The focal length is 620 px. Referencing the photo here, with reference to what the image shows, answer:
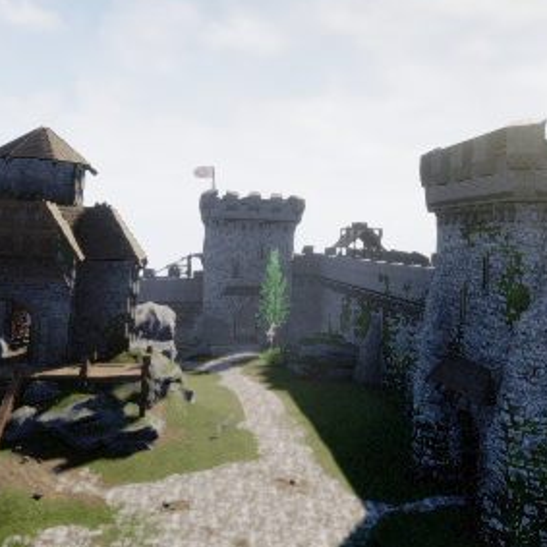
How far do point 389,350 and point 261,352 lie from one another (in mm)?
19205

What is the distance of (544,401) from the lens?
23.9 m

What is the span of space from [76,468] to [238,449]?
833cm

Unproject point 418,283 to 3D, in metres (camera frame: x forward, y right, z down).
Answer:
(43.70, 10.54, 0.63)

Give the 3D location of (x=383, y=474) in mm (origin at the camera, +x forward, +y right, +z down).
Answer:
(33056, 5925, 10201)

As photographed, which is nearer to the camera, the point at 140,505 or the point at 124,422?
the point at 140,505

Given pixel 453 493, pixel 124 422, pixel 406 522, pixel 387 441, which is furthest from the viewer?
pixel 387 441

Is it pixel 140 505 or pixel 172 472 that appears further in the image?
pixel 172 472

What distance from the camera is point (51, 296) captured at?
37.5 metres

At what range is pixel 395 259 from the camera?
6186 centimetres

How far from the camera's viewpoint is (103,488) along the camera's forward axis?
102 feet

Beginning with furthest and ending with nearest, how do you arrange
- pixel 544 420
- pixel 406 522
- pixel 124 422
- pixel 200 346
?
1. pixel 200 346
2. pixel 124 422
3. pixel 406 522
4. pixel 544 420

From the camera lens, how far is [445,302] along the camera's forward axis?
3263cm

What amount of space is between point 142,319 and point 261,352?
21.7 m

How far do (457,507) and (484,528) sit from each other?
2.69 metres

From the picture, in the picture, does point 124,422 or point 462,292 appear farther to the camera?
point 124,422

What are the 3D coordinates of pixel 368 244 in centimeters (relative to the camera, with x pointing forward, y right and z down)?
(7016, 1110, -345)

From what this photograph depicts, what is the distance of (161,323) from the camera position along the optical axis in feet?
162

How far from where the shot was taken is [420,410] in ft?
109

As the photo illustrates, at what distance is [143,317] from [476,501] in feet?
91.3

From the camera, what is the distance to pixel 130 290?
4158 centimetres

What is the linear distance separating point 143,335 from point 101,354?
286 inches

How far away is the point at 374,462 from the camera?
34684 millimetres
